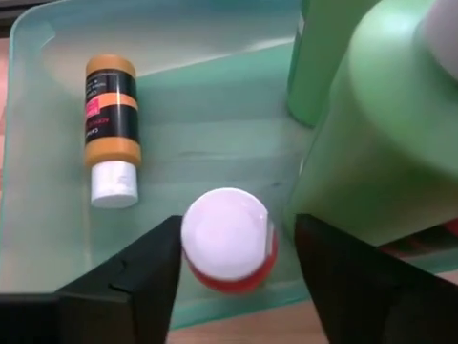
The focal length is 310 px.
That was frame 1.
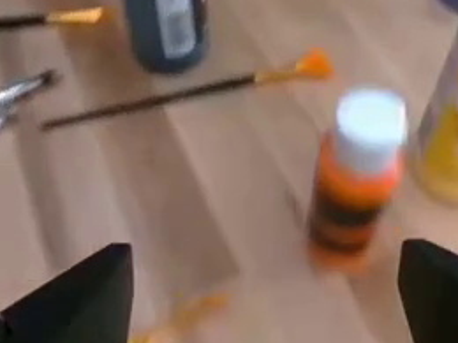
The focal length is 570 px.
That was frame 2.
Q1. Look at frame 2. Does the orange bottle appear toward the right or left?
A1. right

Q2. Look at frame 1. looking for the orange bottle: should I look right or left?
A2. left

